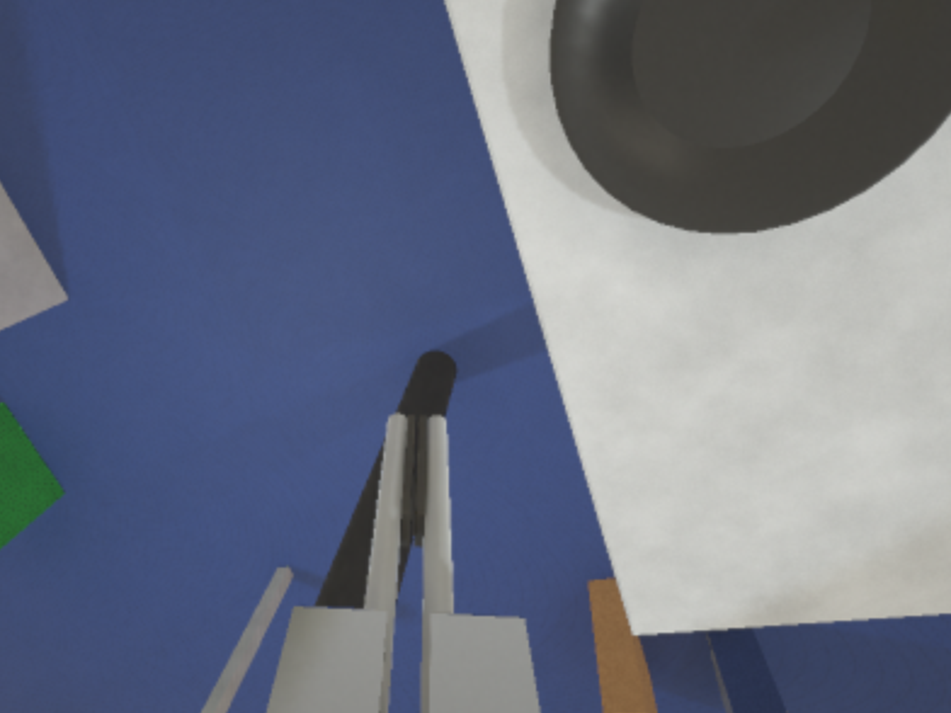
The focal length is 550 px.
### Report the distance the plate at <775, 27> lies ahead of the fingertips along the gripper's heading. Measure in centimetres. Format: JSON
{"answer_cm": 11.3}

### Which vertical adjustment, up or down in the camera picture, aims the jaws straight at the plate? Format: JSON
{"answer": "up"}

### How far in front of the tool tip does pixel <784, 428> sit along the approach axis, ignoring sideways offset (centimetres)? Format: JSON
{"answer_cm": 10.3}

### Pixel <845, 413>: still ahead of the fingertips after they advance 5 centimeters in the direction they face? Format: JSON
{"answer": true}

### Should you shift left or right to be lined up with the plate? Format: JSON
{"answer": "right"}

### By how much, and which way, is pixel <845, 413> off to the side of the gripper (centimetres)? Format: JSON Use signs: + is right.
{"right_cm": 19.8}

